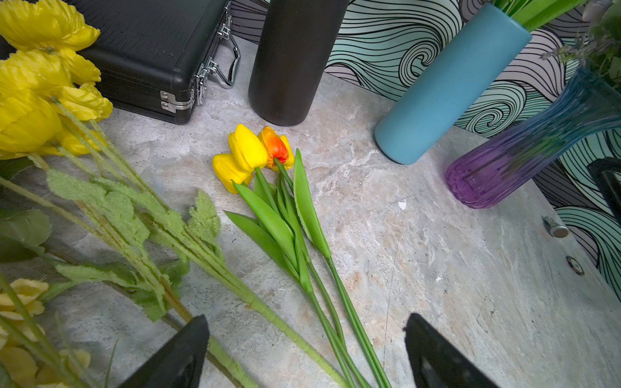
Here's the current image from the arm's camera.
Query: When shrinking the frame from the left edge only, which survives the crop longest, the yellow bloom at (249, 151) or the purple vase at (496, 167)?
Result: the purple vase
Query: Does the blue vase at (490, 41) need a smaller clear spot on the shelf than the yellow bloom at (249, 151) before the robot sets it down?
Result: no
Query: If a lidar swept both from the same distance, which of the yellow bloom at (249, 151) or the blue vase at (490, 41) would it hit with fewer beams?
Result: the yellow bloom
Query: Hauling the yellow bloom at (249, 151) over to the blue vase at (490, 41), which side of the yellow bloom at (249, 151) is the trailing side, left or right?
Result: left
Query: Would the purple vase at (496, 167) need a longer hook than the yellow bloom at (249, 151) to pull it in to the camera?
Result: yes
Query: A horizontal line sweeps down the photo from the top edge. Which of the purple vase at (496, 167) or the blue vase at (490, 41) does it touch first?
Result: the blue vase
